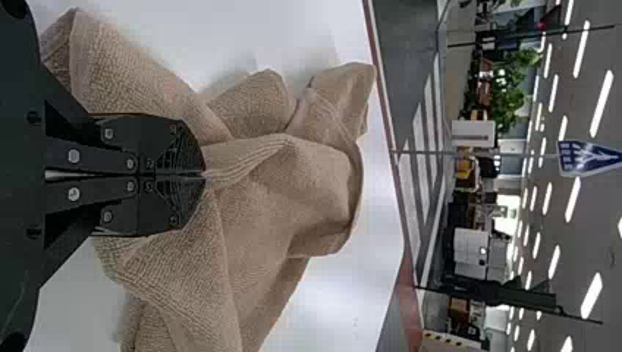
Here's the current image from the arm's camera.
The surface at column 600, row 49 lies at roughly 566.3 cm from the camera.
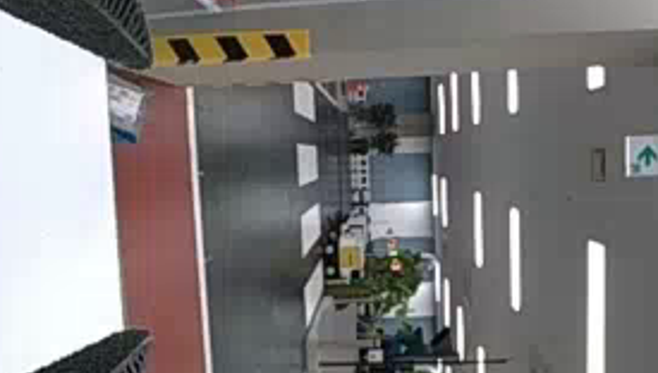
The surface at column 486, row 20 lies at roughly 190.0 cm from the camera.
